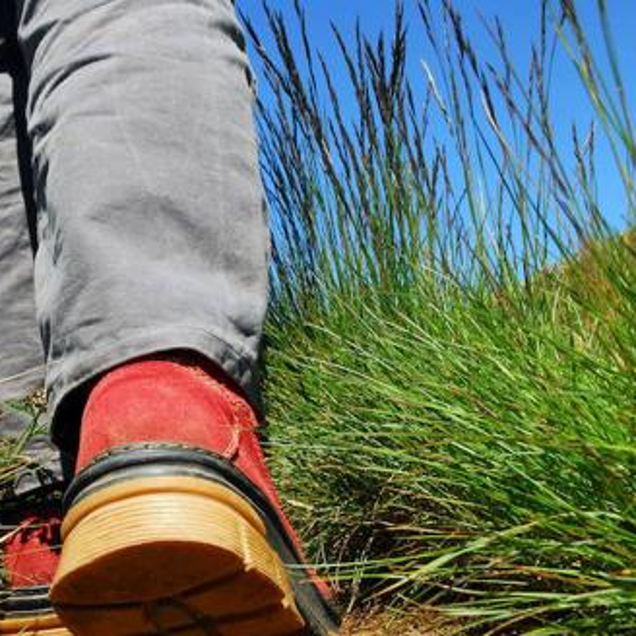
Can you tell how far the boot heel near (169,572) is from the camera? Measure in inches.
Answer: ~25.8 inches.
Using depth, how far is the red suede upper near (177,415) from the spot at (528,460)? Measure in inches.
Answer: ~6.3 inches.
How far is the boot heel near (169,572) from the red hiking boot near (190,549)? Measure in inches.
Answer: ~0.7 inches.
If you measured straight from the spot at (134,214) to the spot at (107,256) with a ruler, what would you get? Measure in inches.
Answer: ~1.0 inches.
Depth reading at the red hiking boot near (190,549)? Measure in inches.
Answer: ~25.4 inches.
